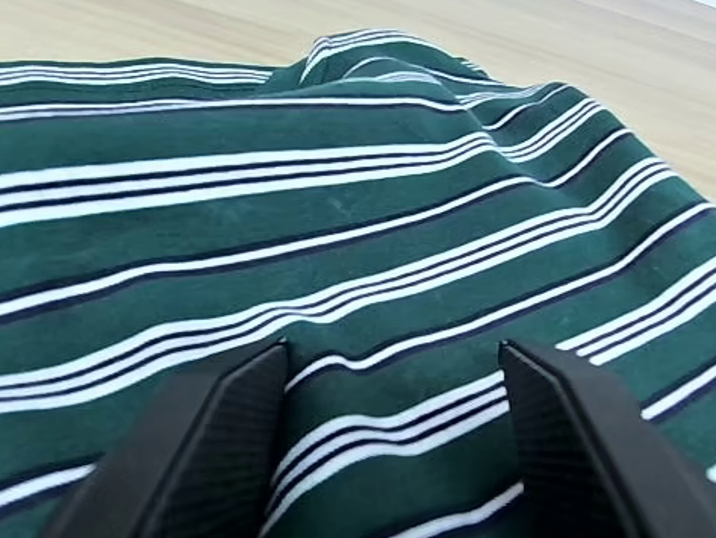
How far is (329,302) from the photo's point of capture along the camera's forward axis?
0.112m

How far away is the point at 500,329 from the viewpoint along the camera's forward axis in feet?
0.366

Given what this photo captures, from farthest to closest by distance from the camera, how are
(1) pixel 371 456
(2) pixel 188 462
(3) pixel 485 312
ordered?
(3) pixel 485 312
(1) pixel 371 456
(2) pixel 188 462

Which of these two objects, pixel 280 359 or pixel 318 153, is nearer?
pixel 280 359

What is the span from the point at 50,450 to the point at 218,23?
0.198 metres

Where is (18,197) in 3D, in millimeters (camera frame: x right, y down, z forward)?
(-78, -16, 115)

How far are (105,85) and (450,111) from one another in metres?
0.110

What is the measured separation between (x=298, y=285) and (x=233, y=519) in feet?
0.182

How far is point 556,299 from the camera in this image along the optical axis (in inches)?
4.70

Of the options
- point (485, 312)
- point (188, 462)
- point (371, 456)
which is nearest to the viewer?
point (188, 462)

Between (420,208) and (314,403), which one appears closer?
(314,403)

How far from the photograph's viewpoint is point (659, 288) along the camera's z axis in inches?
4.77

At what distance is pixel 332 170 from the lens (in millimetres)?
138

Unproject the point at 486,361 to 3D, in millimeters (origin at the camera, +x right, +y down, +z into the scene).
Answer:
(30, 22, 104)

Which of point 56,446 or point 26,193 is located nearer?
point 56,446

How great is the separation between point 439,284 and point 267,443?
0.058m

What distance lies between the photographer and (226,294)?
0.362 feet

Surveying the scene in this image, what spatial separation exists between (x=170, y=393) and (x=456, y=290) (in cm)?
7.2

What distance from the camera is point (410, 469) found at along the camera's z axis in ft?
0.277

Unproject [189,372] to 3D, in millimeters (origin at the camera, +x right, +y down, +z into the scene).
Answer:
(-27, 17, 75)

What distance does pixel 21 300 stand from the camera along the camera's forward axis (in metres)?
0.100

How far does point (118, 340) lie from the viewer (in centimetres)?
9.8
